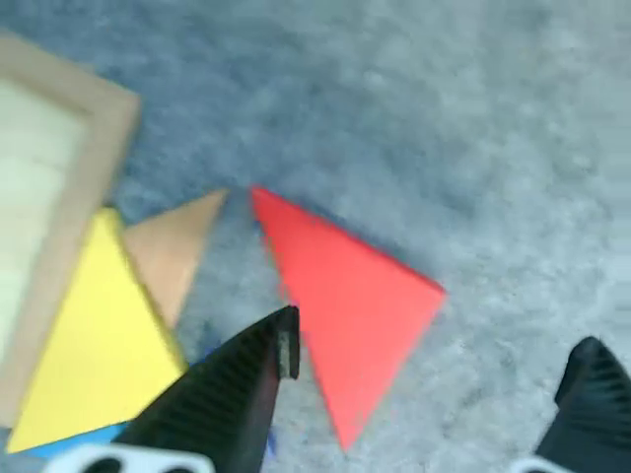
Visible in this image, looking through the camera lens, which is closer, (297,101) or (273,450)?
(297,101)

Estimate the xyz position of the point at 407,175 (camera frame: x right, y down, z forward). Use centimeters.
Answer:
(2.6, -1.9, 14.2)

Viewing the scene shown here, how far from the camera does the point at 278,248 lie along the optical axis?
0.476 ft

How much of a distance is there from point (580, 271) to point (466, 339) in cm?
4.4

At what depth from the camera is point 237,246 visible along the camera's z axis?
0.478 ft

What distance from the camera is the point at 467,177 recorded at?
142 millimetres

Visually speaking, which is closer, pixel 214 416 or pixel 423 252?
pixel 214 416

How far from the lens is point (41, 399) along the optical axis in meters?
0.147

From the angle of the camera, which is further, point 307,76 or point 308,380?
point 308,380

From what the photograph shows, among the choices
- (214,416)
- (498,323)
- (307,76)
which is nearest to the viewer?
(214,416)

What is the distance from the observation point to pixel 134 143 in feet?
0.449

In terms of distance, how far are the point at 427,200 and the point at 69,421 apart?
14.0 cm

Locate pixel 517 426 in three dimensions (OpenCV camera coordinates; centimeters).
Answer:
(7.1, 7.0, 16.6)

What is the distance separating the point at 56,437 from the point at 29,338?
37 mm

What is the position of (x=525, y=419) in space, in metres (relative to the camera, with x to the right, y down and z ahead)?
(0.074, 0.067, 0.165)

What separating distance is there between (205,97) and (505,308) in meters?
0.120

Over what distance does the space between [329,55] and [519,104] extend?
6.0 cm

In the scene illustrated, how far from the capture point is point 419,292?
0.148 metres

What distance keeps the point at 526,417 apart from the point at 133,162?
16.3 cm

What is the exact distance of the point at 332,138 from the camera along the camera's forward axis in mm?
138

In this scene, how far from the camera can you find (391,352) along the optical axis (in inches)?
6.03

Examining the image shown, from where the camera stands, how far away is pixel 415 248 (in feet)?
0.483

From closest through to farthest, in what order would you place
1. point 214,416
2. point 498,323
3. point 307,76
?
1. point 214,416
2. point 307,76
3. point 498,323
